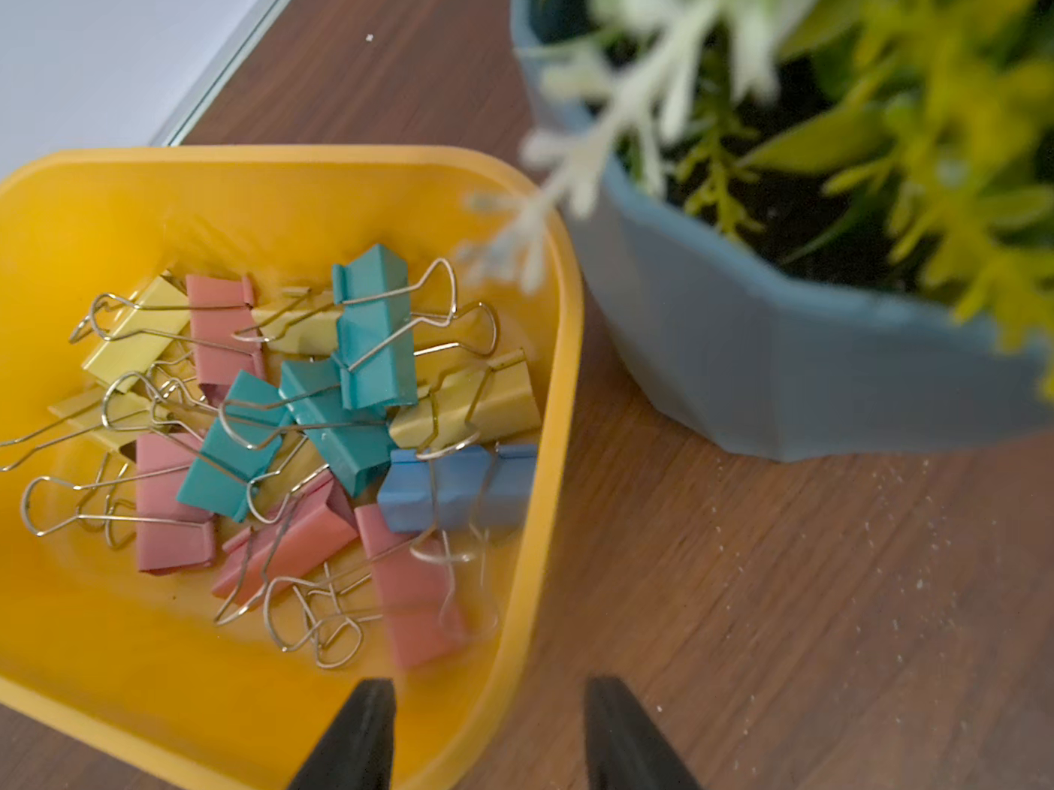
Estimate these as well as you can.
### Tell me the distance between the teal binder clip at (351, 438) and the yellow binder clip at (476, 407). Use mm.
44

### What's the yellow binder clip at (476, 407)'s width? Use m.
0.026

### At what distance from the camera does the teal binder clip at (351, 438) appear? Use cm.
17.1

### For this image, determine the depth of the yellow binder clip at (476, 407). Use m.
0.166

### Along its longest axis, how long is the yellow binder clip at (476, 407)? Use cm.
4.9

